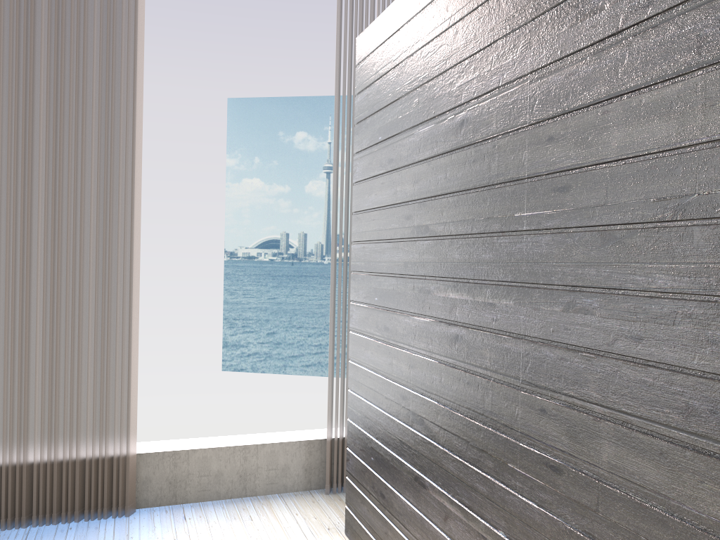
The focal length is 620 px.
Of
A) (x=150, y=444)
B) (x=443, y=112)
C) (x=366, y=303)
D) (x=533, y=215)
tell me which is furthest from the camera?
(x=150, y=444)

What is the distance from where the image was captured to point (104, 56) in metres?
2.77

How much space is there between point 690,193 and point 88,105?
252 centimetres

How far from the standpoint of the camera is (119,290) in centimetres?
280

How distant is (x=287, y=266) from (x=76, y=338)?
3035 cm

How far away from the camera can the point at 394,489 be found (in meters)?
2.22

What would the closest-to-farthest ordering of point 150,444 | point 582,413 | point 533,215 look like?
point 582,413 < point 533,215 < point 150,444

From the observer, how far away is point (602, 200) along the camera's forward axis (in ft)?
4.11

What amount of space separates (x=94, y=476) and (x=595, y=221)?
2467mm

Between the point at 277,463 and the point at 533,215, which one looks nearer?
the point at 533,215

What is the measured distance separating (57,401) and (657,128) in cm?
258

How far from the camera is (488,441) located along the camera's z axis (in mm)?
1637

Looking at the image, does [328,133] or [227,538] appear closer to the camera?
[227,538]

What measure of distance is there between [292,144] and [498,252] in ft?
106

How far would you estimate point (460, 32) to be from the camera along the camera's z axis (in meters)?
1.81

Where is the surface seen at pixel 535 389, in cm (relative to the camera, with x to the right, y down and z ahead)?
(41, 28, 145)

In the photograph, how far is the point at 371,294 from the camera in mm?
2451

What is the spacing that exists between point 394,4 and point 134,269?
5.24 feet

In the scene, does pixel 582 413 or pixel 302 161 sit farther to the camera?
pixel 302 161

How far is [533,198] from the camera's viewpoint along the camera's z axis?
4.83ft

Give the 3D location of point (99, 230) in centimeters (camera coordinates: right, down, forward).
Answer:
(-116, -17, 277)

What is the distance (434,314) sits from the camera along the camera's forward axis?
1.94 meters

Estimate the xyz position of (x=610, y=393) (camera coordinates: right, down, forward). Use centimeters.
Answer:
(49, 24, 122)
